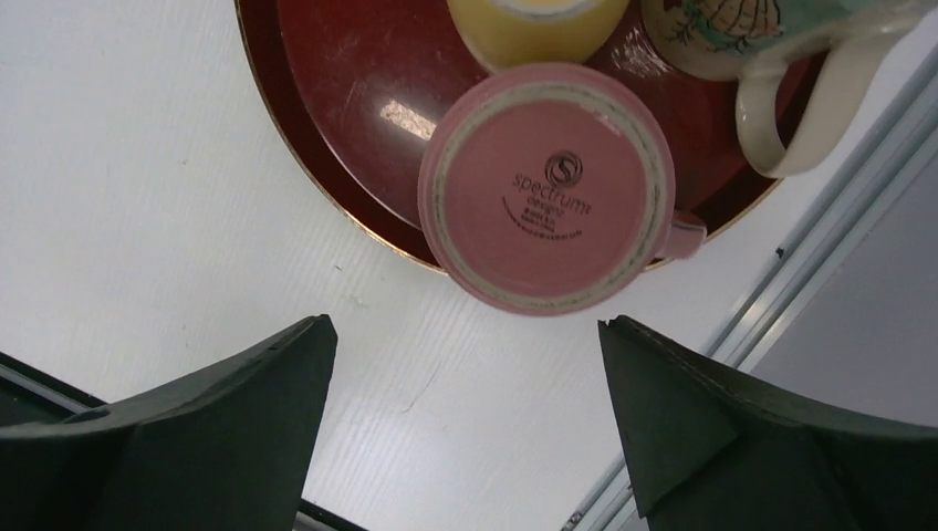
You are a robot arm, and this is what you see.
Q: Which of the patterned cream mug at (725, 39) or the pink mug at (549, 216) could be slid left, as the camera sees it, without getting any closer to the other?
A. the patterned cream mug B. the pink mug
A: B
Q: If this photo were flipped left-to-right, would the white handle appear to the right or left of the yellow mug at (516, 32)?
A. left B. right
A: A
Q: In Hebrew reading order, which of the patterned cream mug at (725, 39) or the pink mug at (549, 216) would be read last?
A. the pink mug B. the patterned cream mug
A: A
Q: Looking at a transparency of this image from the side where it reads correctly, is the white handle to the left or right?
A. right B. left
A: A
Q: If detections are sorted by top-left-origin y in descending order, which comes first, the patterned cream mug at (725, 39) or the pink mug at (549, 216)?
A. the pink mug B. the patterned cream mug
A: A
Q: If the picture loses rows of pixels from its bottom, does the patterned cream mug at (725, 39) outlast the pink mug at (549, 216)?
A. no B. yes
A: B
